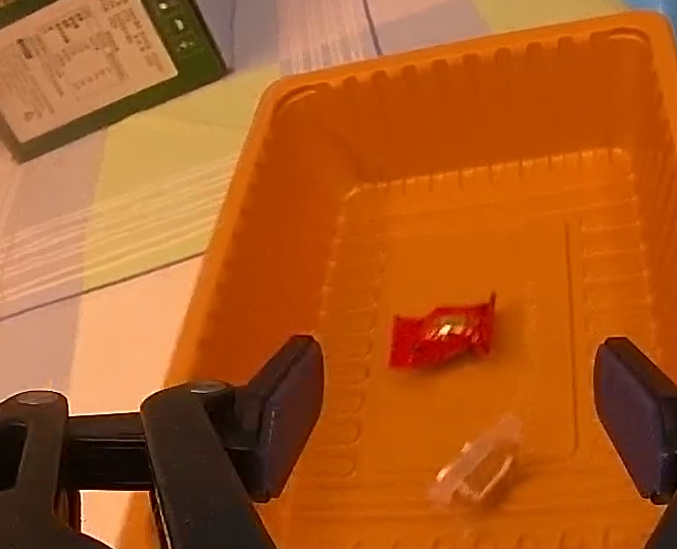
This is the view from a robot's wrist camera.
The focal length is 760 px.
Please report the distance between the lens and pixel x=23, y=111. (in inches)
22.4
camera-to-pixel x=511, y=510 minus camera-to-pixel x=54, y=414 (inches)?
7.4
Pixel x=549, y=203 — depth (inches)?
14.6
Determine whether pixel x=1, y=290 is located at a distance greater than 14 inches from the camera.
Yes.
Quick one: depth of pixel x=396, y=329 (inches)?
13.4
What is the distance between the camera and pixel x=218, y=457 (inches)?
3.3
